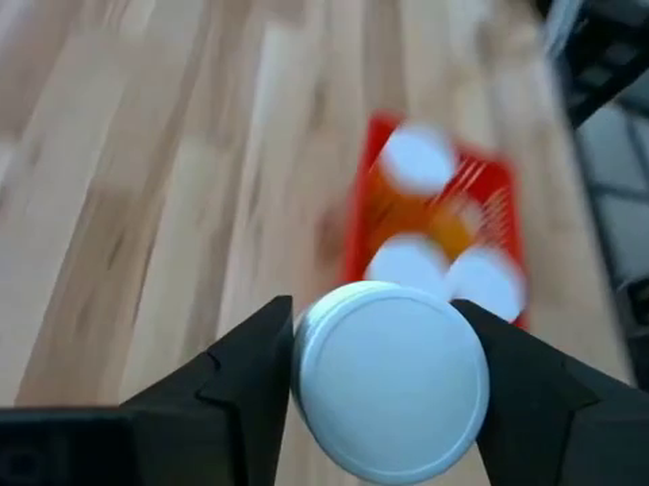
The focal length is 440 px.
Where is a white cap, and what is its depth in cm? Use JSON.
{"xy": [391, 369], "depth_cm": 7.9}
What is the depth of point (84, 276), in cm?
23.8
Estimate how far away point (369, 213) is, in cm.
27.8
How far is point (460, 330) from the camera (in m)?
0.083
